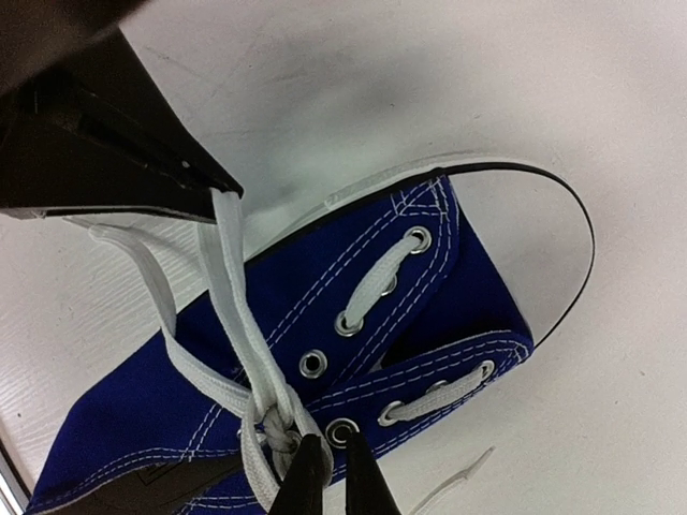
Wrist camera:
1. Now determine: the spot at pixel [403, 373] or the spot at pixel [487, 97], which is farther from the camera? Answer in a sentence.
The spot at pixel [487, 97] is farther.
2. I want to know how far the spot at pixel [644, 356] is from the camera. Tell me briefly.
Estimated at 155 mm.
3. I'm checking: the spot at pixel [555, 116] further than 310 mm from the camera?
no
